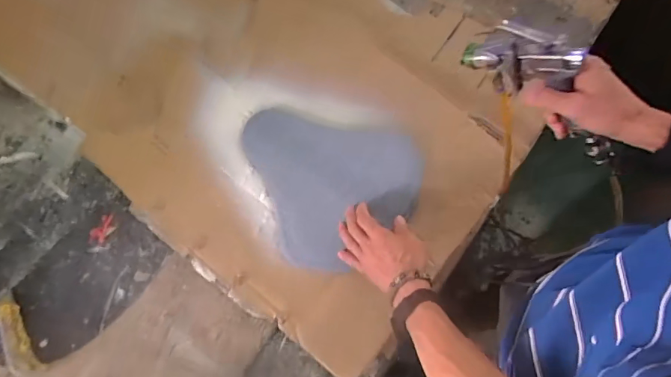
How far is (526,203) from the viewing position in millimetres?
1551

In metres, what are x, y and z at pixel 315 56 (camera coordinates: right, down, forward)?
(-0.042, -0.276, 0.929)

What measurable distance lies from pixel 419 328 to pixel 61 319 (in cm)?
56.7

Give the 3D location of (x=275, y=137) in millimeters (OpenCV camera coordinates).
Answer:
(-101, -86, 742)

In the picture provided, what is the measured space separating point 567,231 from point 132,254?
1.376 m

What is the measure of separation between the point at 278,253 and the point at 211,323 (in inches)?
6.11

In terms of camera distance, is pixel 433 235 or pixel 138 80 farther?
pixel 138 80

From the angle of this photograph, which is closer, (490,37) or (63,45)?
(63,45)

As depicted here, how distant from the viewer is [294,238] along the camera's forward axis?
2.410ft

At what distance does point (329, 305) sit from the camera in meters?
0.719

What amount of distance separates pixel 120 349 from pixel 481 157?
0.671 metres

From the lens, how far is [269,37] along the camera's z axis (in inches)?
35.46

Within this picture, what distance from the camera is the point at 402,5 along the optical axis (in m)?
0.891

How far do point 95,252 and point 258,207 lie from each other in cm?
28.4

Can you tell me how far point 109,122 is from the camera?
0.824 m

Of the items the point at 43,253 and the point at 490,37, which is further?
the point at 490,37

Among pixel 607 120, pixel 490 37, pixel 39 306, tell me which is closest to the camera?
pixel 607 120

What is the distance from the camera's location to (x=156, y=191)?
765 mm

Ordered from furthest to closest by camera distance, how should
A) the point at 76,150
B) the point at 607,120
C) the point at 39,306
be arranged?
1. the point at 76,150
2. the point at 39,306
3. the point at 607,120

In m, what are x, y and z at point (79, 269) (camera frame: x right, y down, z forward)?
(-0.426, 0.135, 0.737)

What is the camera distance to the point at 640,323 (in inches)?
14.10

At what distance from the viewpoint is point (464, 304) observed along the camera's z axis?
1.371 meters

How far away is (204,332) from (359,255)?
0.943 feet
